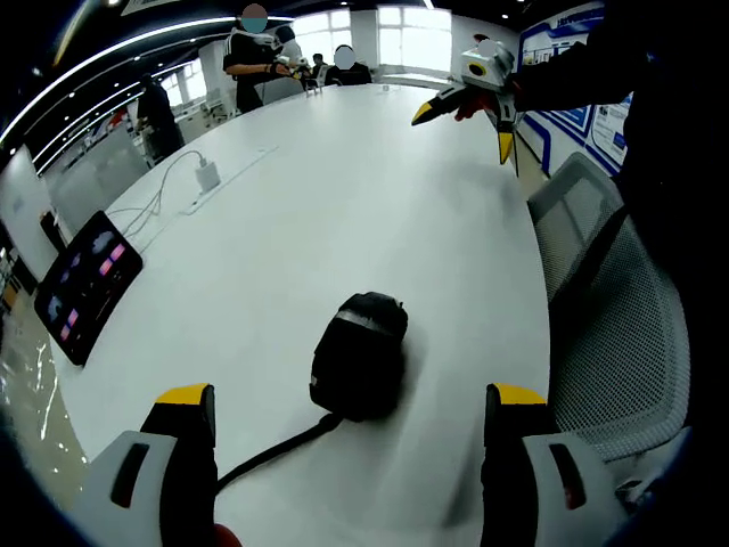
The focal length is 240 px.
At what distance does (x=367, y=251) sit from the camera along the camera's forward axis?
0.945ft

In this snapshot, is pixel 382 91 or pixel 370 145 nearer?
pixel 370 145

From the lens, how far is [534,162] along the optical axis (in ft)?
7.194

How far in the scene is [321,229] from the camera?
313mm

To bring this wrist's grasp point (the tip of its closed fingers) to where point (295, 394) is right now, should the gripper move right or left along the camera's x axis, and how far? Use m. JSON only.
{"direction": "left", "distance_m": 0.057}

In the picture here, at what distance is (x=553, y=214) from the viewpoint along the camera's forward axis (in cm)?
30.5

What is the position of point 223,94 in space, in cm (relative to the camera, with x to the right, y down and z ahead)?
(-294.4, -401.8, 355.6)

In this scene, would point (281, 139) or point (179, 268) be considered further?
point (281, 139)

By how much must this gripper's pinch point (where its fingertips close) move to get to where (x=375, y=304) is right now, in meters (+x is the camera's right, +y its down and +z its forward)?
(0.007, -0.041, 0.026)

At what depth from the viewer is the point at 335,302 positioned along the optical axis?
0.245 meters

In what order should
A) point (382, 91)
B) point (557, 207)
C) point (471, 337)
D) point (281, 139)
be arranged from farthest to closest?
point (382, 91)
point (281, 139)
point (557, 207)
point (471, 337)

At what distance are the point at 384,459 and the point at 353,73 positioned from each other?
2.216 m

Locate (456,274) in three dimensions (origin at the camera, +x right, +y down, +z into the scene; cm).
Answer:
(11.6, -0.2, 26.5)

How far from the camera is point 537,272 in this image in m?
0.261

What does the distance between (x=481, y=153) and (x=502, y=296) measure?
1.476ft

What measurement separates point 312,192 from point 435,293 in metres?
0.255

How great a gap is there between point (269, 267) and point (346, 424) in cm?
19.5

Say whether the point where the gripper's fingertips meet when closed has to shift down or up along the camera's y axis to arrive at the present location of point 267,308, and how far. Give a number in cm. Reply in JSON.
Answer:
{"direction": "up", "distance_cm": 2.4}

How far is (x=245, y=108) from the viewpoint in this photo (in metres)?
1.122

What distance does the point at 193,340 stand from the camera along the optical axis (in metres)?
0.214

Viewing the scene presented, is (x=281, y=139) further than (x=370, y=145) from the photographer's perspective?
Yes

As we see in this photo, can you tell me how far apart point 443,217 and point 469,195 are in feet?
0.307

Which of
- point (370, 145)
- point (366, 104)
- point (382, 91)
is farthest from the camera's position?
point (382, 91)

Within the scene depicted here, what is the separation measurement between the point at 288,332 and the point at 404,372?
0.117 metres

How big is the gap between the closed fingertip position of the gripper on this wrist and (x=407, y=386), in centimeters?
9.4

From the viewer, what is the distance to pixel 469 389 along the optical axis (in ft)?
0.611

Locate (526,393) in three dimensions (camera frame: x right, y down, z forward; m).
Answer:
(0.076, 0.053, 0.078)
